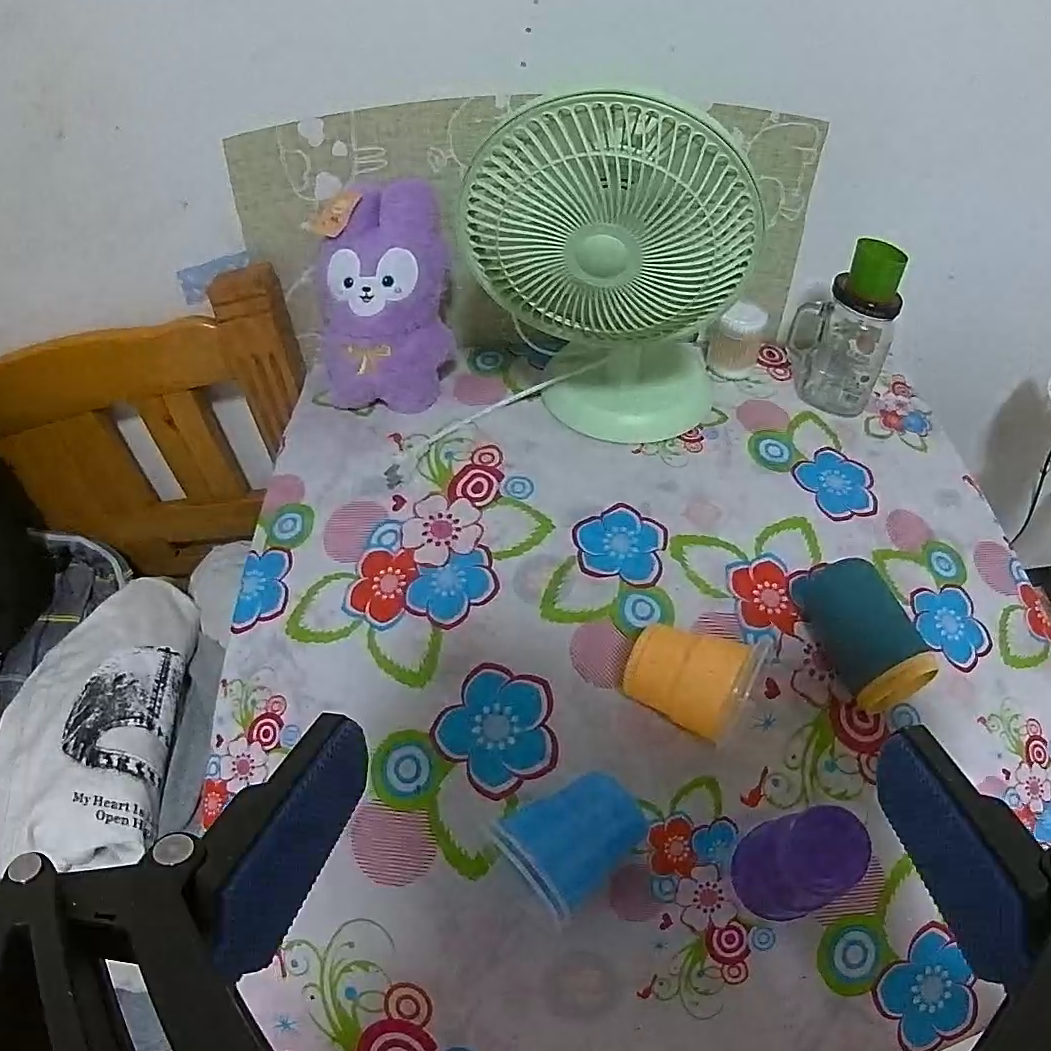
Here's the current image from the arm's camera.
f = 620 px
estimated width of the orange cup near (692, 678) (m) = 0.077
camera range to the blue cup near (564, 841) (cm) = 29.6
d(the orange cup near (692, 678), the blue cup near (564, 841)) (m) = 0.125
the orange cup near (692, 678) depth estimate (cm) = 36.3
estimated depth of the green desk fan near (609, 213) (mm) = 355
